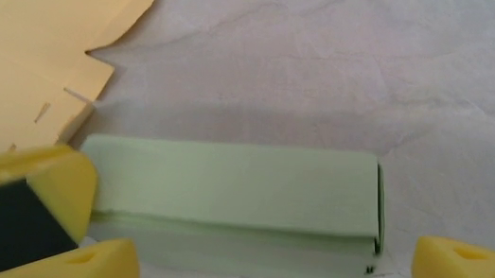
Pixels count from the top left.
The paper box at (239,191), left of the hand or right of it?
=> Left
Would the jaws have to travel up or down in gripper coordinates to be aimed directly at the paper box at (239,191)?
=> Down
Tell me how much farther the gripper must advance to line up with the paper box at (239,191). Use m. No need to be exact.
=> Around 0.06 m
